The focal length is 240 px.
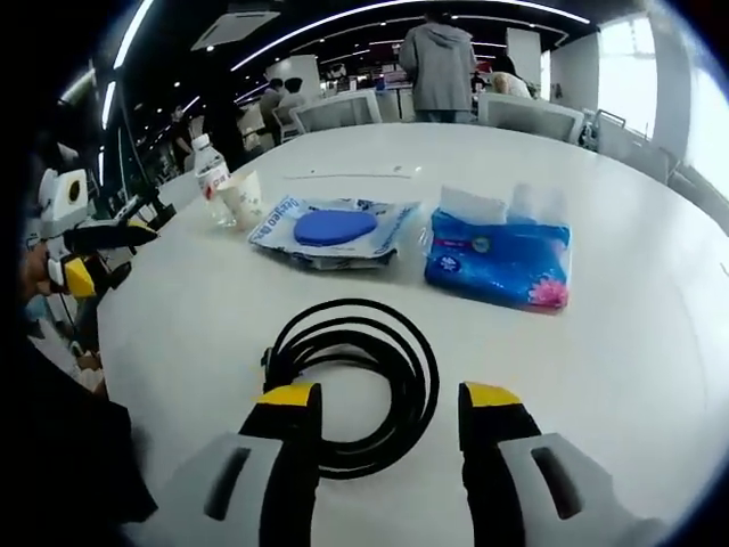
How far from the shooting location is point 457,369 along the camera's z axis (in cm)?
16.0

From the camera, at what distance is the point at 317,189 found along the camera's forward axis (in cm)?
41.7

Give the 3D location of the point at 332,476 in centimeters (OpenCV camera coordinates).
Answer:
(-3.3, 12.6, 11.3)

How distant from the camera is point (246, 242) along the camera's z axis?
0.325m

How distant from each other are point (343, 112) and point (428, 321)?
1.116 meters

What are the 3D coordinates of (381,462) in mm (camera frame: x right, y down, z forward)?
(-2, 113, 118)

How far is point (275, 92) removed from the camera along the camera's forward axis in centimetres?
232.7

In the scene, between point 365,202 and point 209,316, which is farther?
point 365,202

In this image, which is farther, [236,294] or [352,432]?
[236,294]

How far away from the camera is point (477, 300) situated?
20.0 cm

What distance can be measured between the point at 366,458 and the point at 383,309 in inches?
4.65

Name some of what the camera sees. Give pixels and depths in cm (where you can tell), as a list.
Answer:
- white table (638,342)
- coiled black cable (407,391)
- paper cup (242,199): 30.8 cm
- blue lid (335,228): 27.8 cm
- blue tissue pack (497,264): 19.8 cm
- thin white strip (354,173): 44.4 cm

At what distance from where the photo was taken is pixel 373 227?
0.900 ft

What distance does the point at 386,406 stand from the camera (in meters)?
0.149

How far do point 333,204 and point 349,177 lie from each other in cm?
13.7

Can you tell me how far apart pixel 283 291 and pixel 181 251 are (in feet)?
1.088

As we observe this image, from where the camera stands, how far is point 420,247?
25.8 centimetres

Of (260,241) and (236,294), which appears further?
(260,241)
